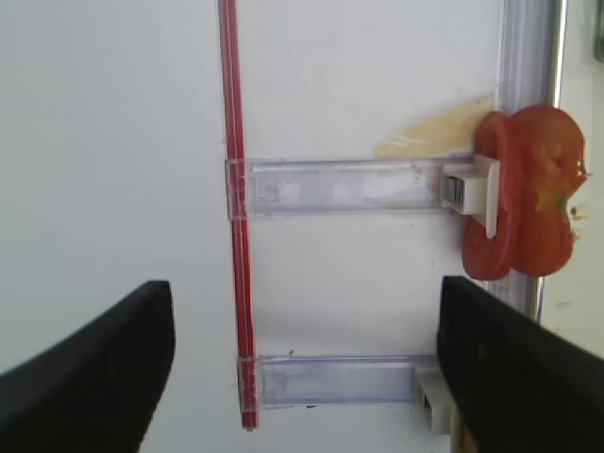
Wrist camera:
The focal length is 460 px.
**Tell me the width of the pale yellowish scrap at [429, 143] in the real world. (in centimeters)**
2.3 cm

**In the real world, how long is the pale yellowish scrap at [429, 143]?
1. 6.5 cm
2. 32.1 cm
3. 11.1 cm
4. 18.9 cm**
1

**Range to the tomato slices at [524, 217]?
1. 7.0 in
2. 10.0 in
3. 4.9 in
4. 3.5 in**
2

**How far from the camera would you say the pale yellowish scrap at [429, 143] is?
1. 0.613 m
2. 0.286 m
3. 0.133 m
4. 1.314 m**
2

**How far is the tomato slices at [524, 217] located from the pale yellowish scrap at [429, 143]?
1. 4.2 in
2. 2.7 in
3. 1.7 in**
2

